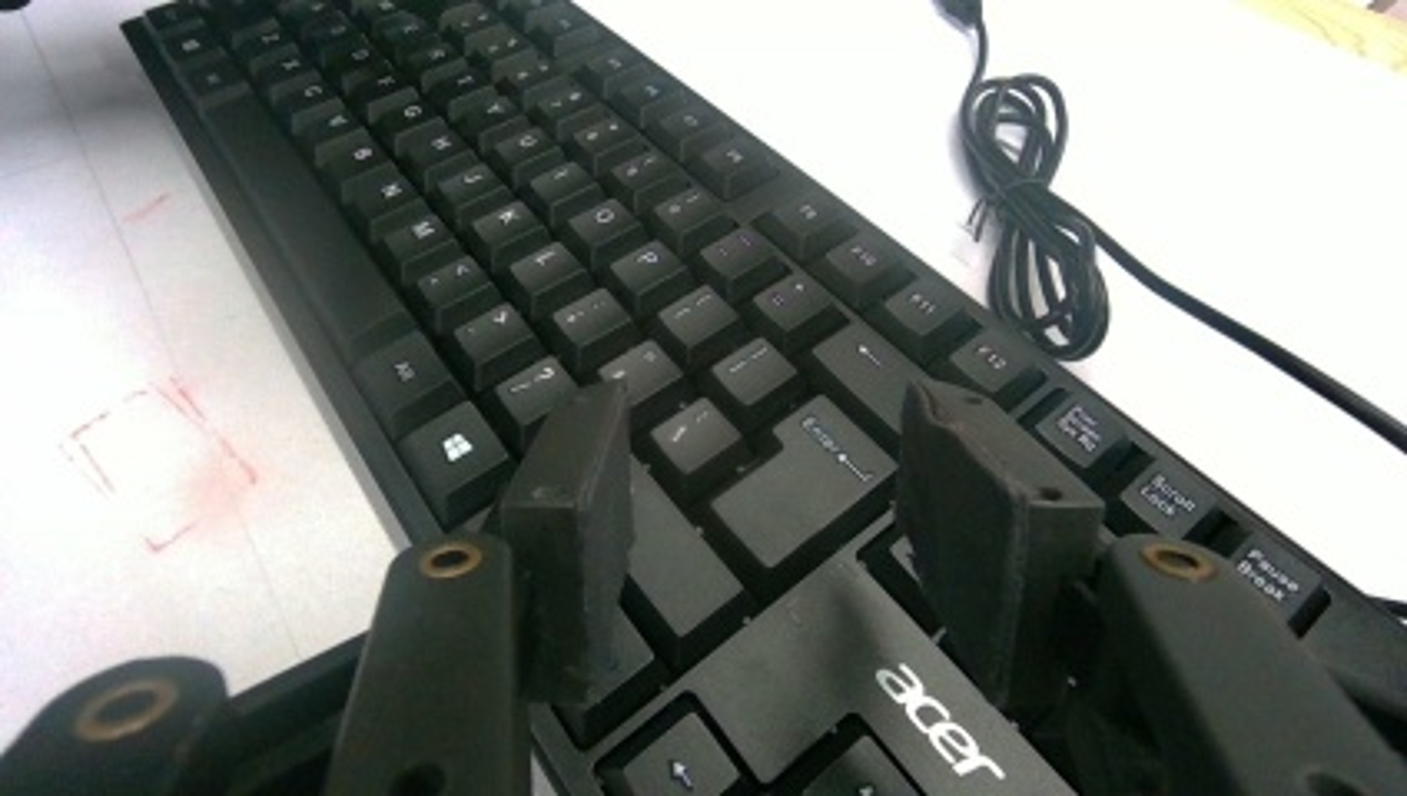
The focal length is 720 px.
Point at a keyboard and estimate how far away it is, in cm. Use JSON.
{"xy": [525, 230], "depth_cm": 17.4}
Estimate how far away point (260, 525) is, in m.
0.15
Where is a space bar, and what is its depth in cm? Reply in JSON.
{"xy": [363, 316], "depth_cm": 16.1}
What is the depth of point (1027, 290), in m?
0.19
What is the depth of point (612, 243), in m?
0.17
